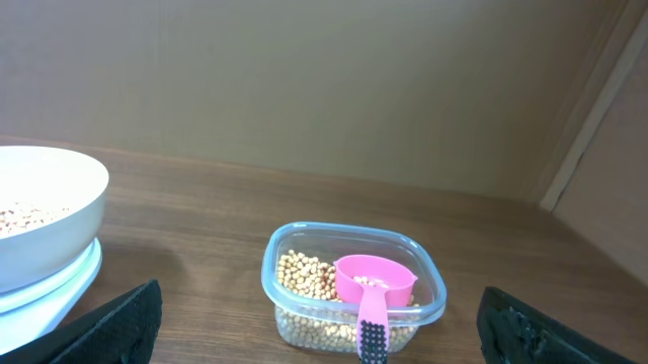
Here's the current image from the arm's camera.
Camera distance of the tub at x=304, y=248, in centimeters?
It's 34.4 centimeters away.
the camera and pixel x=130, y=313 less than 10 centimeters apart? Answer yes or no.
Yes
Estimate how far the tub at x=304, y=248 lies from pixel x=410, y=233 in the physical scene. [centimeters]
It comes to 22.4 centimeters.
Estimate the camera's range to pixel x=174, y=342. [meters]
Close to 0.278 meters.
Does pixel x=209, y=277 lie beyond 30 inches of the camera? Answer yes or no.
No
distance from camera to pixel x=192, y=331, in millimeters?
290 millimeters, roughly.
